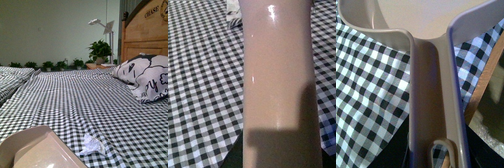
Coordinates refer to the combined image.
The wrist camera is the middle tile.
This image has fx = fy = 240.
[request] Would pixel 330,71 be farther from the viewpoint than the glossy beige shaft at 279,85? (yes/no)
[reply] yes
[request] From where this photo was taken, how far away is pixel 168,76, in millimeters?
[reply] 541mm
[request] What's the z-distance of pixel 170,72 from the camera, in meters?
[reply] 0.552m
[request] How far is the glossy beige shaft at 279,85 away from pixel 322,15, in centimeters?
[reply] 60.9cm
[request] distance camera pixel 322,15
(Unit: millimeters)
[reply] 627mm
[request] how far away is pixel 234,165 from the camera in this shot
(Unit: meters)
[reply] 0.075m
